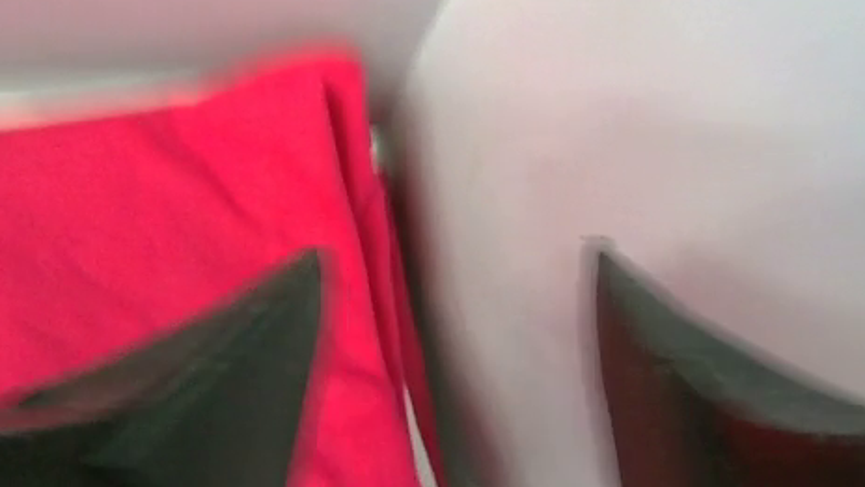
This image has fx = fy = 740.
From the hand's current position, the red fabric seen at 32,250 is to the left.
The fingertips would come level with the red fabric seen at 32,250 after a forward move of 2 in.
